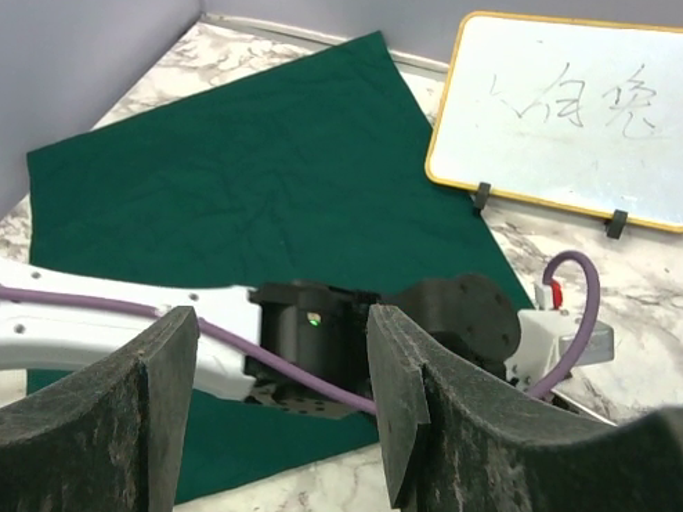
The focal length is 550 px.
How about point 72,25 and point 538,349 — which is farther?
point 72,25

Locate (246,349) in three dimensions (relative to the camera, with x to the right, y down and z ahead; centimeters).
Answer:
(-5.5, 5.3, 31.1)

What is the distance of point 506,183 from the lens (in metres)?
0.650

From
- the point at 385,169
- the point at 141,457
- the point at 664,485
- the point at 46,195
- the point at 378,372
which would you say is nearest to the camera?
the point at 664,485

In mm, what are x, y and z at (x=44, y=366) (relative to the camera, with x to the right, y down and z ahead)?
(-172, 64, 305)

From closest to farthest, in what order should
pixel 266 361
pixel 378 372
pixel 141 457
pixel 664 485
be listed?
pixel 664 485 < pixel 141 457 < pixel 378 372 < pixel 266 361

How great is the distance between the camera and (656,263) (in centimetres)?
60.7

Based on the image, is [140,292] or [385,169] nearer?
[140,292]

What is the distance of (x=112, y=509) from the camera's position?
0.080 metres

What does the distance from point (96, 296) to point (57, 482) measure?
26.2 cm

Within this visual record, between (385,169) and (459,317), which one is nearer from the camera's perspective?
(459,317)

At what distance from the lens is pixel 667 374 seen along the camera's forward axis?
21.50 inches

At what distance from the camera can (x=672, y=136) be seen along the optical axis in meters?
0.597

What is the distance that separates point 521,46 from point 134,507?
67.2cm

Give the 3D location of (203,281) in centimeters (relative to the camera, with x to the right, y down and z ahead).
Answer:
(-17.4, 3.2, 67.8)

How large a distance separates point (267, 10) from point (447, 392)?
97.7cm

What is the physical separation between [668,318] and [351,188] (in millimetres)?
383

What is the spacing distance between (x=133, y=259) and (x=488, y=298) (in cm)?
52.9

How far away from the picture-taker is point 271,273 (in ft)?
2.203

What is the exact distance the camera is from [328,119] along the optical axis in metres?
0.791

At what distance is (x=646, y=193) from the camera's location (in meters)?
0.604

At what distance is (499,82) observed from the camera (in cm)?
65.3

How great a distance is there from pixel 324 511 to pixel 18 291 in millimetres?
366
